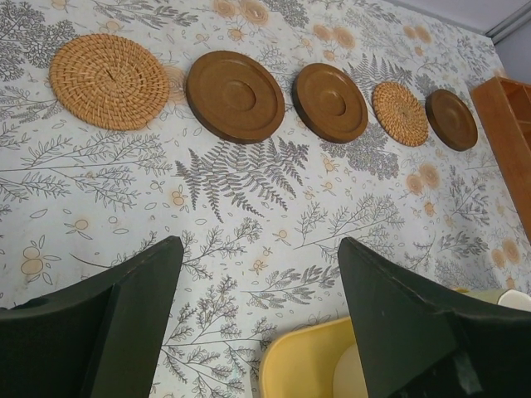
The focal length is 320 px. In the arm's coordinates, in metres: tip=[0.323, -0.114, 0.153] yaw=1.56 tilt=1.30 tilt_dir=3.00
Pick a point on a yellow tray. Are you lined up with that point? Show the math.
Yellow tray: at (299, 362)
Spot straight below the gripper: (187, 284)
Gap right in the image: about 0.105 m
Gap up in the image: about -0.061 m
Image right, in the arm's axes = (cos(yaw), sin(yaw)) = (cos(1.56), sin(1.56)) = (0.011, 1.000)
Image up, in the arm's axes = (-sin(yaw), cos(yaw)) = (-1.000, 0.011)
Move = gap right * image right + gap up * image up = 0.105 * (0.011, 1.000) + (-0.061) * (-1.000, 0.011) = (0.062, 0.104) m
Goal = tip + move = (0.323, -0.114) + (0.062, 0.104) = (0.385, -0.010) m
Distance to move = sqrt(0.062^2 + 0.104^2) = 0.121 m
Lined up (within 0.02 m)? 0.121 >= 0.02, so no
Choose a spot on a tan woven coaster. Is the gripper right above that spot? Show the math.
Tan woven coaster: at (108, 79)
Spot straight below the gripper: (187, 284)
Gap right in the image: about -0.092 m
Gap up in the image: about 0.174 m
Image right, in the arm's axes = (cos(yaw), sin(yaw)) = (cos(1.56), sin(1.56)) = (0.011, 1.000)
Image up, in the arm's axes = (-sin(yaw), cos(yaw)) = (-1.000, 0.011)
Move = gap right * image right + gap up * image up = -0.092 * (0.011, 1.000) + 0.174 * (-1.000, 0.011) = (-0.175, -0.090) m
Goal = tip + move = (0.323, -0.114) + (-0.175, -0.090) = (0.148, -0.204) m
Distance to move = sqrt((-0.175)^2 + (-0.090)^2) = 0.197 m
Lined up (within 0.02 m)? 0.197 >= 0.02, so no
